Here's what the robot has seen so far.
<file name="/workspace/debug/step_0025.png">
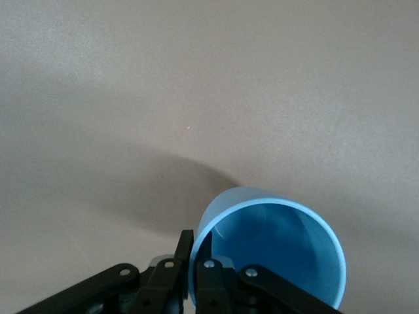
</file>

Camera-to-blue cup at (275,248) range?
~18.9 centimeters.
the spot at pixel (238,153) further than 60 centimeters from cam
No.
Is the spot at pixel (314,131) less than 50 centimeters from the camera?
Yes.
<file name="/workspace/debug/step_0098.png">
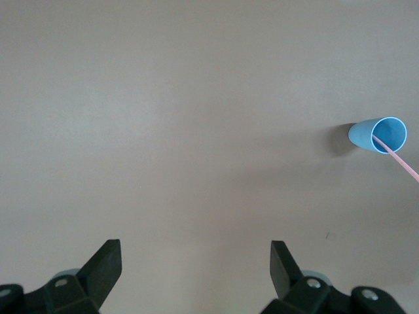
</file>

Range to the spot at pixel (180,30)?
~57.3 centimeters.
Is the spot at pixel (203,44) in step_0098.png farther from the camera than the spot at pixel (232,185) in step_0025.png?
Yes.
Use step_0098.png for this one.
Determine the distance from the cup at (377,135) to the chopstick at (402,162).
~15.6 centimeters.
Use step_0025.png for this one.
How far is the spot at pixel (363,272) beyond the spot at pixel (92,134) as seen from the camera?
~3.5 centimeters.
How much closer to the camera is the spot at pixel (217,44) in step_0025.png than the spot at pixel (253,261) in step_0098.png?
45.0 centimeters.
